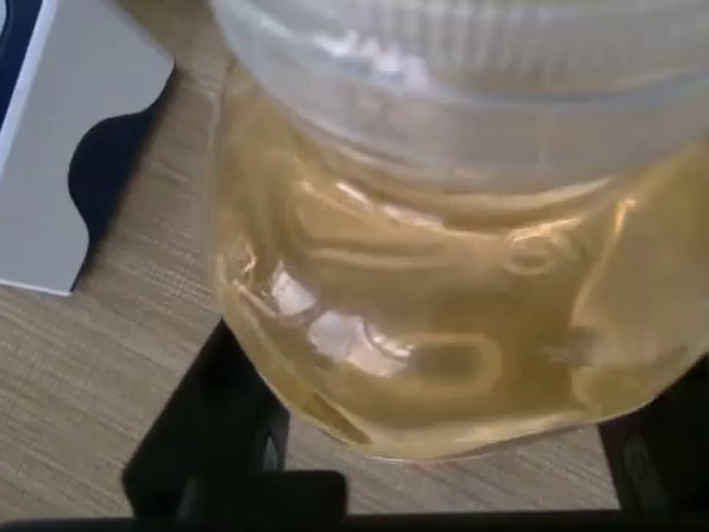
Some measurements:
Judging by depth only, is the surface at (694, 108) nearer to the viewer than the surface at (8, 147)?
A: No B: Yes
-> A
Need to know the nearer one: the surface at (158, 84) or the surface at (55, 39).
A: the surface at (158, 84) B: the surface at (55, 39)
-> B
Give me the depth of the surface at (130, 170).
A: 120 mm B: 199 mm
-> B
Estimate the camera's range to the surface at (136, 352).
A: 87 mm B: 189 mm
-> B
